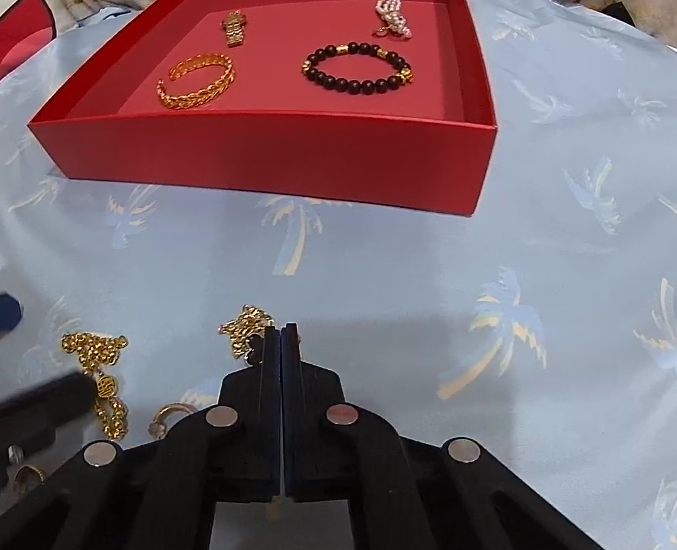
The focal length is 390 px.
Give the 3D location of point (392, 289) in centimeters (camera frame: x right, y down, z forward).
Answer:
(2.0, 0.5, 14.6)

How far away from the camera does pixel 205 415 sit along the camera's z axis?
7.7 centimetres

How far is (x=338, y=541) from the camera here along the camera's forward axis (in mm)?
96

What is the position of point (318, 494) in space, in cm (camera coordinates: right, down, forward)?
(-0.2, 4.4, 6.9)

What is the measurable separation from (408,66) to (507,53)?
0.090m

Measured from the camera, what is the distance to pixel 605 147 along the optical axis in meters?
0.185

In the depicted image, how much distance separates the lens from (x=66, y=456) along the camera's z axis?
10.5 cm

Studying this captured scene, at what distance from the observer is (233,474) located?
66 millimetres

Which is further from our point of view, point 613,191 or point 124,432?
point 613,191

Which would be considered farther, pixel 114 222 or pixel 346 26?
pixel 346 26

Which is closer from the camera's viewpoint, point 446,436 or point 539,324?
point 446,436

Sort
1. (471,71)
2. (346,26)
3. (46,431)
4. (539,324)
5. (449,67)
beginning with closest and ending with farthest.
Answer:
1. (46,431)
2. (539,324)
3. (471,71)
4. (449,67)
5. (346,26)

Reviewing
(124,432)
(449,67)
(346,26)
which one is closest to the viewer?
(124,432)

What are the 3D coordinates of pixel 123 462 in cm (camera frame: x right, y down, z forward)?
(-4.1, 3.9, 6.3)

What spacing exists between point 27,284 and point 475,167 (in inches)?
8.38

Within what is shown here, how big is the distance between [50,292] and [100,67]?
0.543ft

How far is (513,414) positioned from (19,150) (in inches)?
14.44

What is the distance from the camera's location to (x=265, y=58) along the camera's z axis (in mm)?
242

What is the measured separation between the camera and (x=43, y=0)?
32.1cm

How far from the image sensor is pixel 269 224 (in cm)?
16.6

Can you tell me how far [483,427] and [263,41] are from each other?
28.9cm

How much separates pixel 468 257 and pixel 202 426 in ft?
0.391

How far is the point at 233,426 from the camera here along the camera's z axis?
75 mm
